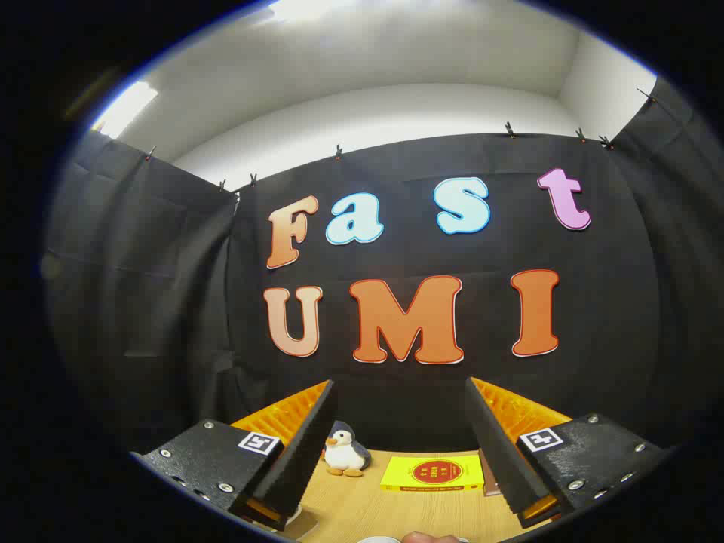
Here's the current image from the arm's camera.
Give me the range from the camera to the small penguin plush toy seen at [347, 451]. A rough figure will do.
48 centimetres
Depth reading at the point at [412, 346]? A rough figure will do.
69 centimetres
Say the depth of the point at [556, 169]. A rough figure will do.
61 centimetres
how far the small penguin plush toy seen at [347, 451] from the point at [282, 295]
A rough figure will do.
70 centimetres
The point at [412, 346] and the point at [318, 366]: distance? A rough figure will do.
36 centimetres
Camera distance of the point at [318, 366]? A rough figure will do.
82 centimetres
